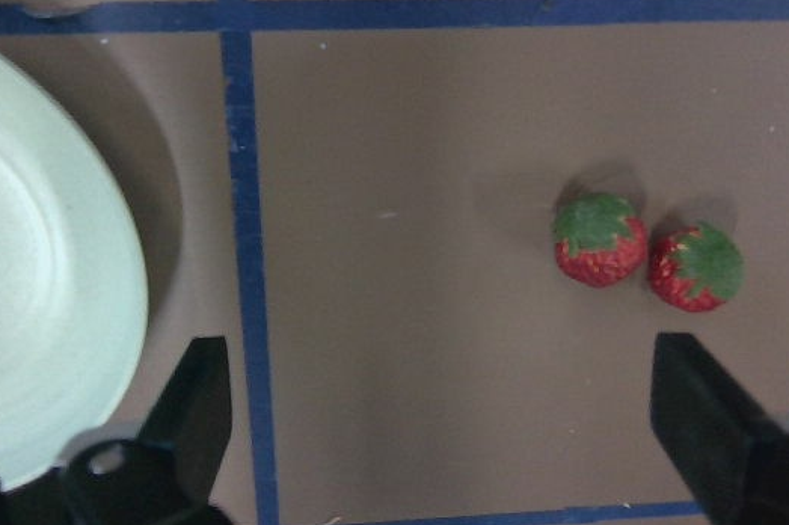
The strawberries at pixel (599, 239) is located 99 millimetres from the end effector's fingertips.
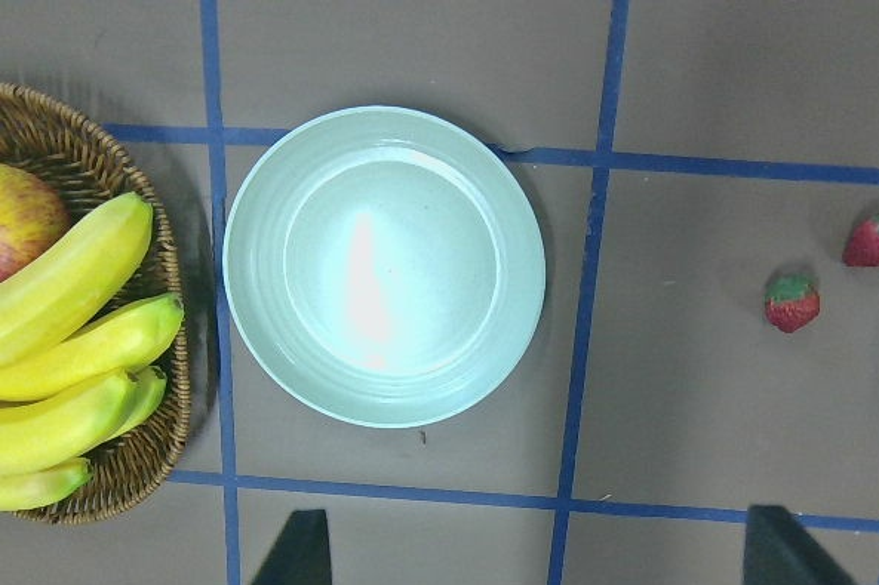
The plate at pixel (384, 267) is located 307 millimetres from the end effector's fingertips.
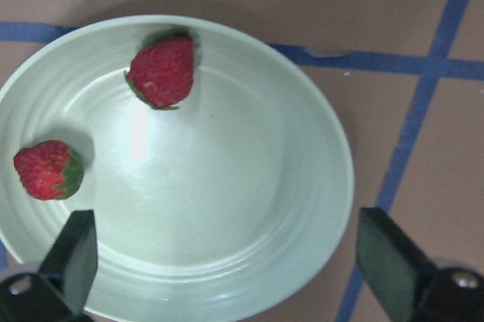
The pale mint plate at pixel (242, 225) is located 104 millimetres from the end effector's fingertips.
